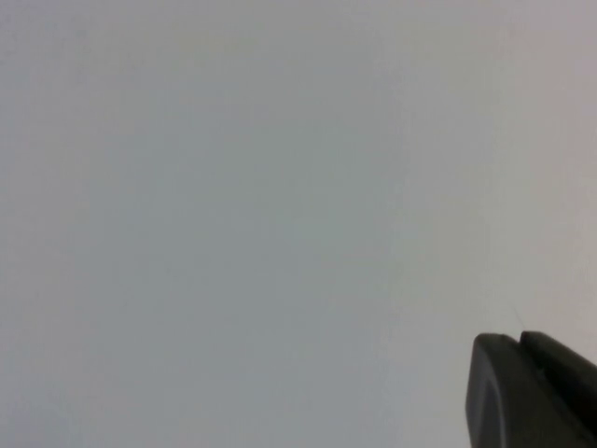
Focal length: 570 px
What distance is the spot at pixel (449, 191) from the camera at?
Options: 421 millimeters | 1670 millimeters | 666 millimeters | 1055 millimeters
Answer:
421 millimeters
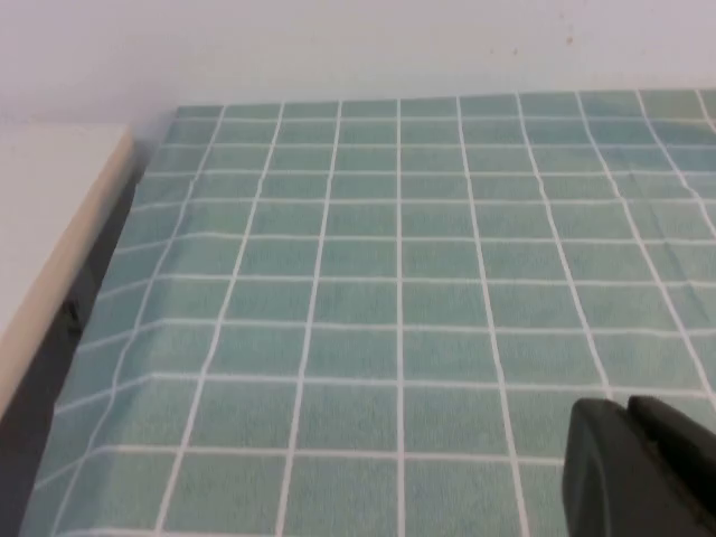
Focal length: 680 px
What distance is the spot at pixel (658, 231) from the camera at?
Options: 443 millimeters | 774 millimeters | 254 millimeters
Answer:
443 millimeters
